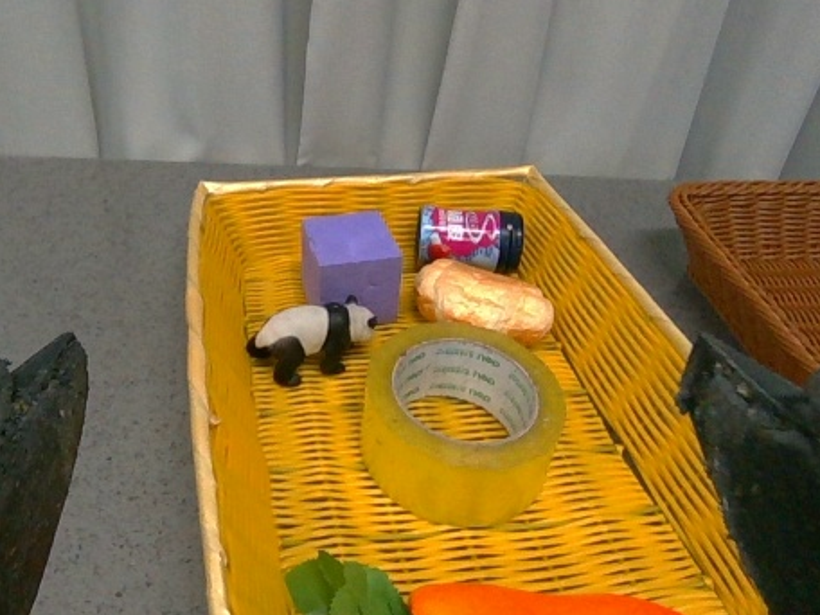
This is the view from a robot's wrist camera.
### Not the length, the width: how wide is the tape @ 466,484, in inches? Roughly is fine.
4 in wide.

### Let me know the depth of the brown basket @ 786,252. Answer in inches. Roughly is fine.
About 24 in.

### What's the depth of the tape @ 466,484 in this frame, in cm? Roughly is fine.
Maybe 37 cm.

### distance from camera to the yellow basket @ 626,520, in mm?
That's 393 mm.

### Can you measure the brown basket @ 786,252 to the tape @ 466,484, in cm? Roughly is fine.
About 43 cm.

